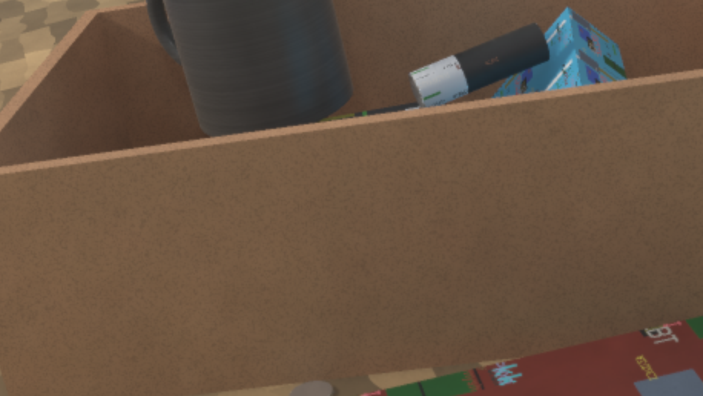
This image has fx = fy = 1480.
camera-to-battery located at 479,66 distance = 0.74 metres
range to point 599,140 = 0.61 metres
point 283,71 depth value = 0.75 metres
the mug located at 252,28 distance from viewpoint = 0.74 metres
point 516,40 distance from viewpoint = 0.75 metres
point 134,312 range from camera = 0.66 metres
